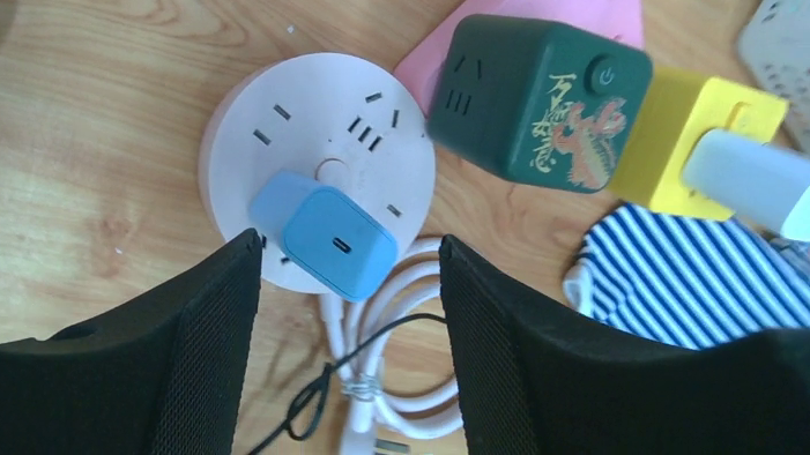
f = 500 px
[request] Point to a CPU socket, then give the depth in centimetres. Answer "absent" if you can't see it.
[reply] absent
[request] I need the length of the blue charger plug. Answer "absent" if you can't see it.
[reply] Looks like 5.5 cm.
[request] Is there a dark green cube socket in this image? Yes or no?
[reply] Yes
